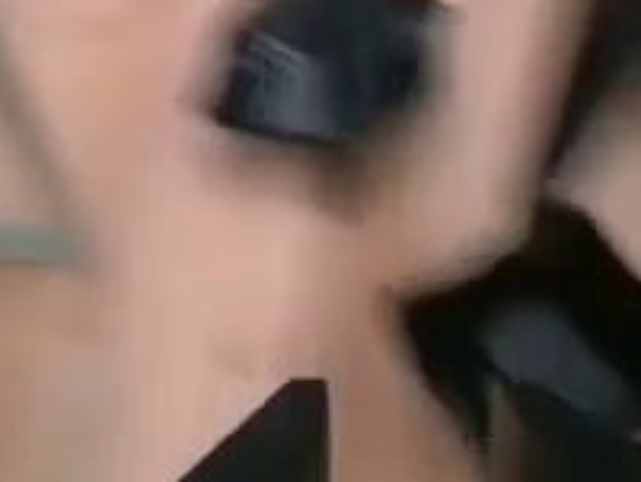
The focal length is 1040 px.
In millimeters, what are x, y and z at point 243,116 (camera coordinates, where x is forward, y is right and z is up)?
(396, -29, 47)

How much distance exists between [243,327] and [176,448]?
0.050 metres

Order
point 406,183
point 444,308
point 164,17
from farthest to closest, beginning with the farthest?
point 164,17, point 406,183, point 444,308

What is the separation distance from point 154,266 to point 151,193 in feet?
0.107

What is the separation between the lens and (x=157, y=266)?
389 millimetres

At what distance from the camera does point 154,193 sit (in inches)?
15.93

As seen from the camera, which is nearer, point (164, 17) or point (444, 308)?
point (444, 308)

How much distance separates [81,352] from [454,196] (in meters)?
0.152

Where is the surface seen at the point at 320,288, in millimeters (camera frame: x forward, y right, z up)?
(382, 0, -18)

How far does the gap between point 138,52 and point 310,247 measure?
0.121m

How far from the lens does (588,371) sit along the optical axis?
35.0cm

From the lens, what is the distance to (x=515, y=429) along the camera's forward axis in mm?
96

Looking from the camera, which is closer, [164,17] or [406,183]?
[406,183]

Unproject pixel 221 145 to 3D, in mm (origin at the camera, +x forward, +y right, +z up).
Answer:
(415, -40, 38)

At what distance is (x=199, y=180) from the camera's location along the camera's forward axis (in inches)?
16.04

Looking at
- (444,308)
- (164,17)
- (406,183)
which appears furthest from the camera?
(164,17)

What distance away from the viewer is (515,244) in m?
0.369

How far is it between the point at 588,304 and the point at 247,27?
0.557 feet

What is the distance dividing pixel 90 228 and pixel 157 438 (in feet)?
0.297

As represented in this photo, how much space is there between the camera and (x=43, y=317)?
1.244 feet

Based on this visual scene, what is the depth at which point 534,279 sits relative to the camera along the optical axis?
1.187 feet

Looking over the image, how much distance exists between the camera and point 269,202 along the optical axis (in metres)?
0.401

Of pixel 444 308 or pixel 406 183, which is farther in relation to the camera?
pixel 406 183
